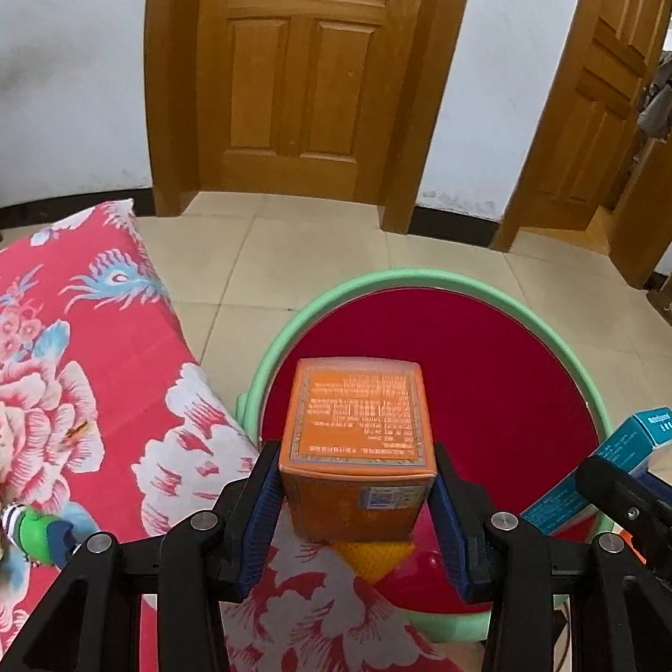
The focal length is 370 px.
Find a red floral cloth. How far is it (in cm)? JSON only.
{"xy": [97, 419], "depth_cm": 14.5}
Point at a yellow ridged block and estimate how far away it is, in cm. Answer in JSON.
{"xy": [371, 559], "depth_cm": 13.2}
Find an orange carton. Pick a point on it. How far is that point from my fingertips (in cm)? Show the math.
Where the fingertips would meet: at (357, 451), depth ≈ 13.1 cm
Orange carton: at (358, 462), depth ≈ 10.0 cm
Forward = object depth - fingertip depth = 10.0 - 13.1 = -3.1 cm
Right of the fingertips ≈ 0.0 cm
Down from the fingertips ≈ -0.5 cm
Total distance = sqrt(forward^2 + right^2 + down^2) = sqrt((-3.1)^2 + 0.0^2 + (-0.5)^2) = 3.1 cm
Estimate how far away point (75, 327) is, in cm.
17.8
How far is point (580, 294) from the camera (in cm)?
132.6
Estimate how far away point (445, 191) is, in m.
1.207
